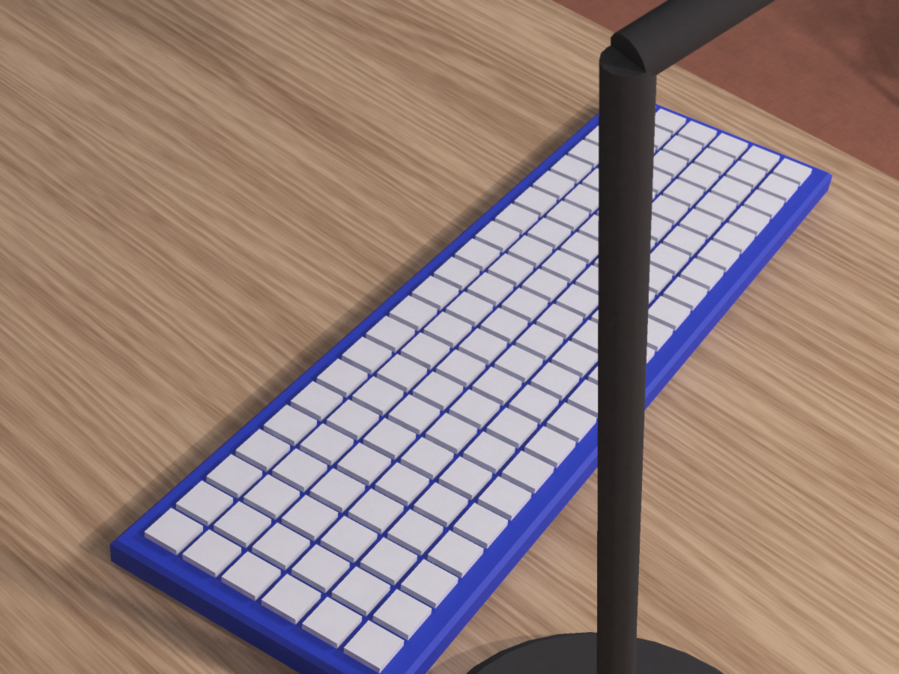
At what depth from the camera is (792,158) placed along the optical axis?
34.44 inches

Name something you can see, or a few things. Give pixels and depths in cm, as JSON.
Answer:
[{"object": "keyboard", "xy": [457, 413], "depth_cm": 69.1}]

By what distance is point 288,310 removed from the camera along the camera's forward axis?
0.759 m

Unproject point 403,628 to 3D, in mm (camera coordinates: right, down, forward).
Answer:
(-17, 109, 598)

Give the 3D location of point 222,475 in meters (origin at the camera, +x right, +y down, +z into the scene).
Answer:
(-0.092, 0.056, 0.649)

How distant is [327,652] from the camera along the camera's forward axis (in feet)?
1.935

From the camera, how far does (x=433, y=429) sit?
0.681 metres

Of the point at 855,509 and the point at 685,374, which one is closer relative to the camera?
the point at 855,509

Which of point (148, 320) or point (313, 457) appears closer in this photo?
point (313, 457)

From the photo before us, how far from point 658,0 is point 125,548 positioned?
2.227m

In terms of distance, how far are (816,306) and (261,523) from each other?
1.050 ft

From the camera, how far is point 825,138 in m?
2.411

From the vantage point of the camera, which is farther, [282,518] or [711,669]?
[282,518]

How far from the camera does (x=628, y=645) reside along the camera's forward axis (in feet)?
1.567

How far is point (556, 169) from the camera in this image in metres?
0.840

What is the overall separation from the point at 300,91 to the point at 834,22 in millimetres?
1971

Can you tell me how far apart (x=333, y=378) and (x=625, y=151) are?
0.376 m

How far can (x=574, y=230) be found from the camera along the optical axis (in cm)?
80.5
